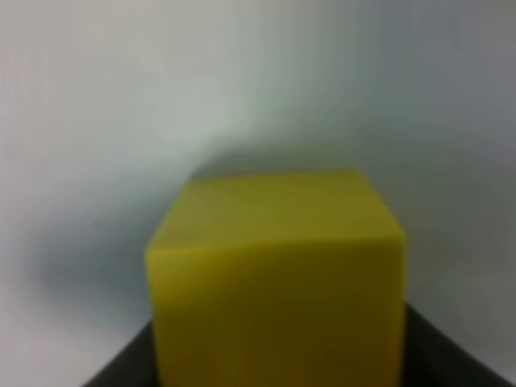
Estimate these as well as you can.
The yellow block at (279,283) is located 42 millimeters from the end effector's fingertips.
